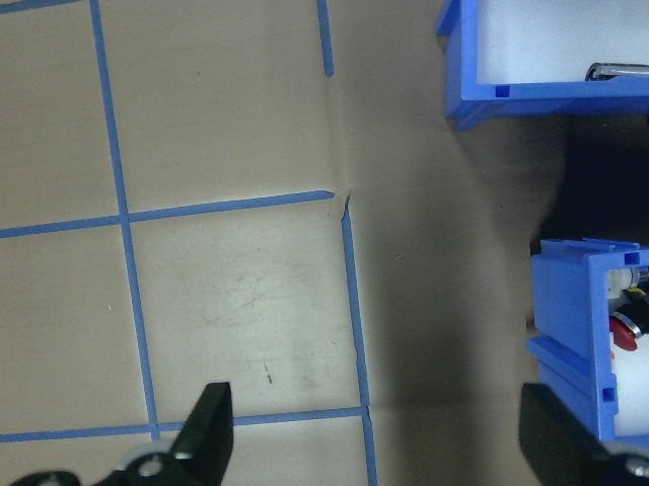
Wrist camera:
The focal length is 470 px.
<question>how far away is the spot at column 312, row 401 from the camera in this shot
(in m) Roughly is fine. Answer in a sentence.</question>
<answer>The spot at column 312, row 401 lies at roughly 0.51 meters from the camera.</answer>
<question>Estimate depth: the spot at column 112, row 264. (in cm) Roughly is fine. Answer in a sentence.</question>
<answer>Measured from the camera, the spot at column 112, row 264 is 52 centimeters away.</answer>
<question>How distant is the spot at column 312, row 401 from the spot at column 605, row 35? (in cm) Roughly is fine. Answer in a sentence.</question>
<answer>The distance from the spot at column 605, row 35 to the spot at column 312, row 401 is 48 centimeters.</answer>
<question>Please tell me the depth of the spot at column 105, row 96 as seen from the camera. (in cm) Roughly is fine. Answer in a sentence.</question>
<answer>The spot at column 105, row 96 appears at a camera distance of 51 centimeters.</answer>
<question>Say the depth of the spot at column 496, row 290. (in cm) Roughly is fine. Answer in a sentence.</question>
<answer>From where the picture was taken, the spot at column 496, row 290 is about 49 centimeters away.</answer>
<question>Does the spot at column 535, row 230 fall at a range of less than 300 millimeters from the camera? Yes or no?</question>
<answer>No</answer>
